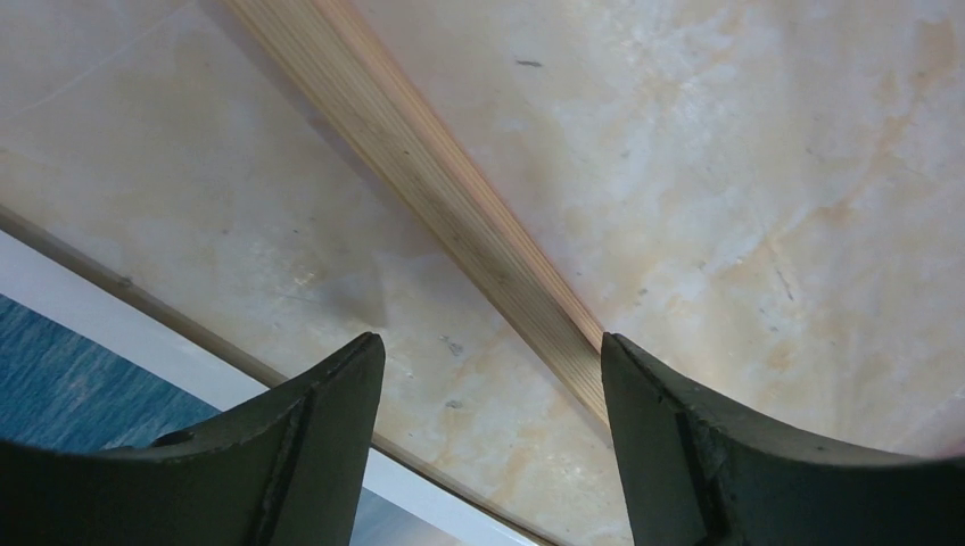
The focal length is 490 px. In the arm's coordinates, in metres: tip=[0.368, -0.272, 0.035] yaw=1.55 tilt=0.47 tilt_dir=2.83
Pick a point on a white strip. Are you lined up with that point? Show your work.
White strip: at (41, 284)
Going straight down, the gripper lands at: (483, 311)
Offset right in the picture ~ -0.122 m
Offset up in the picture ~ 0.020 m
Picture right, in the arm's axes = (cos(yaw), sin(yaw)) = (cos(1.55), sin(1.55)) = (0.021, 1.000)
Picture up, in the arm's axes = (-sin(yaw), cos(yaw)) = (-1.000, 0.021)
Move = offset right * picture right + offset up * picture up = -0.122 * (0.021, 1.000) + 0.020 * (-1.000, 0.021) = (-0.023, -0.122) m
Goal = tip + move = (0.368, -0.272) + (-0.023, -0.122) = (0.345, -0.394) m
Distance to move = sqrt((-0.023)**2 + (-0.122)**2) = 0.124 m
Lined up (within 0.02 m)? 0.124 >= 0.02, so no
